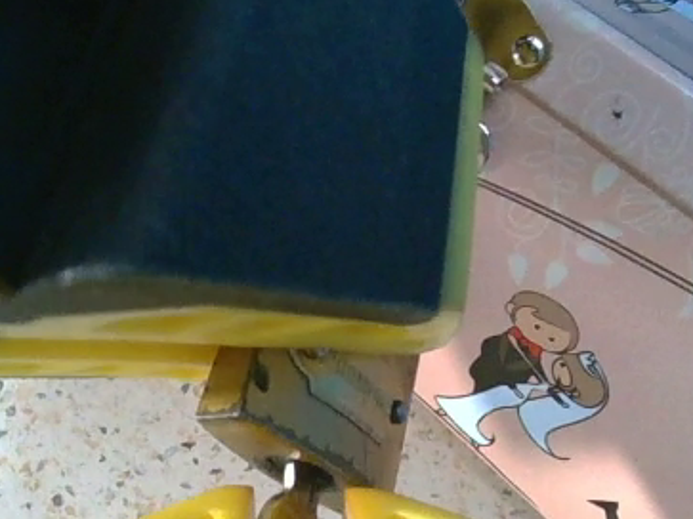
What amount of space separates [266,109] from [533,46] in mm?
86

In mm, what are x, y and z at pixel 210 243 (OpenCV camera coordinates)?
(-8, -1, 46)

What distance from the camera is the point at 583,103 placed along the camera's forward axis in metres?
0.127

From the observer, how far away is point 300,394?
87mm

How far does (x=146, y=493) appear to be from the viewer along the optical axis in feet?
0.548

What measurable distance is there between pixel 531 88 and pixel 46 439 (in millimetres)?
129

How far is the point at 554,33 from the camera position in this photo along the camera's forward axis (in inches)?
4.89

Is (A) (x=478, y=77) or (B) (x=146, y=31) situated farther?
(A) (x=478, y=77)

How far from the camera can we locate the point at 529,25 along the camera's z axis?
12.4 cm

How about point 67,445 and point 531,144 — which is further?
point 67,445

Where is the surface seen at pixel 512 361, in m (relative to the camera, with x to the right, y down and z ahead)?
(0.035, 0.022, 0.164)

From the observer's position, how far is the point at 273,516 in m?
0.084

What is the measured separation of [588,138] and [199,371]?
80 mm

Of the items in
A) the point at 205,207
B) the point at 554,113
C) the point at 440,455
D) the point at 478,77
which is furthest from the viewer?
the point at 440,455

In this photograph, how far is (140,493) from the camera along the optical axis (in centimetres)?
16.7

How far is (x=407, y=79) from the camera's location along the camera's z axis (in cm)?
6.9

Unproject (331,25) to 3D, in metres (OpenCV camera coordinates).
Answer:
(-0.001, -0.019, 0.060)

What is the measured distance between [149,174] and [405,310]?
0.027 metres

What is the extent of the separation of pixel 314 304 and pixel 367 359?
45mm

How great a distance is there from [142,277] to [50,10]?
19 millimetres

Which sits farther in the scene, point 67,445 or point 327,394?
point 67,445

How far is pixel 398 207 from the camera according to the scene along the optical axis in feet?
0.210

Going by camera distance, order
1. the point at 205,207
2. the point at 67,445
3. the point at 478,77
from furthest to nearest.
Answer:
the point at 67,445 > the point at 478,77 > the point at 205,207
